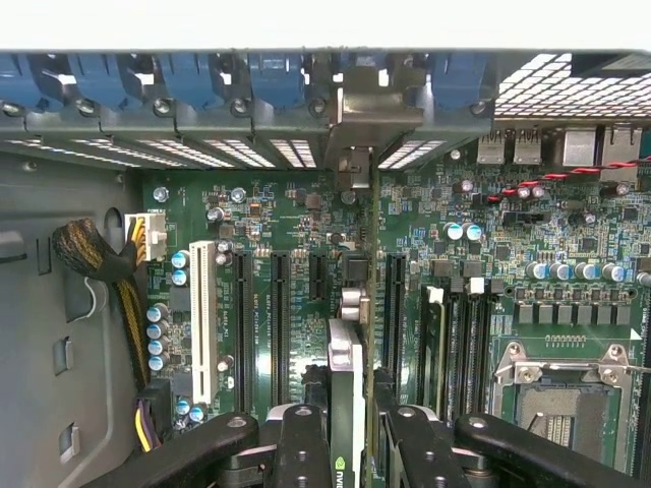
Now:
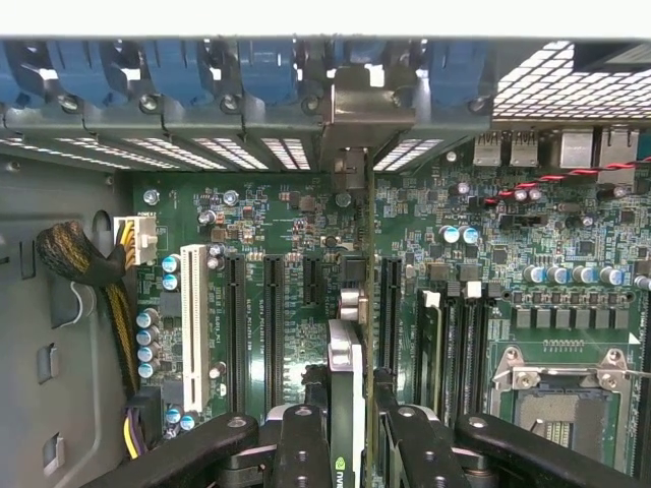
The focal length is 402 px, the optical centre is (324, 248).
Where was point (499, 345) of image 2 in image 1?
[502, 340]
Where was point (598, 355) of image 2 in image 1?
[600, 350]
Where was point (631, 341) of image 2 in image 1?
[632, 336]
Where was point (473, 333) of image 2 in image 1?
[476, 329]
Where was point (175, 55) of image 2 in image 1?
[188, 62]
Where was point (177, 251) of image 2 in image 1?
[186, 247]
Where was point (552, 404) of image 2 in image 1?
[554, 398]
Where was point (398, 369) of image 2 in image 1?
[402, 363]
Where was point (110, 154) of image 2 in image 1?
[122, 153]
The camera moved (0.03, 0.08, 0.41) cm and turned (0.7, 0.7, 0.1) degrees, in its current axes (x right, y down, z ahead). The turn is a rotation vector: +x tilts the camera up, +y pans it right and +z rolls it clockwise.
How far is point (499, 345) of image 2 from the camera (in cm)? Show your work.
Match in image 1: (502, 340)
Lens distortion: small
With the camera's turn undone = (502, 340) rotated by (-0.7, -0.7, -0.1) degrees = (497, 344)
Shift in x = 497 - 499 = -2 px, too small to triangulate
Depth ≈ 21.6 cm
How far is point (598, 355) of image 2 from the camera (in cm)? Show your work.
Match in image 1: (600, 350)
Lens distortion: small
With the camera's turn undone = (600, 350) rotated by (-0.7, -0.7, -0.1) degrees = (594, 354)
Shift in x = 594 - 598 = -4 px, too small to triangulate
Depth ≈ 21.6 cm
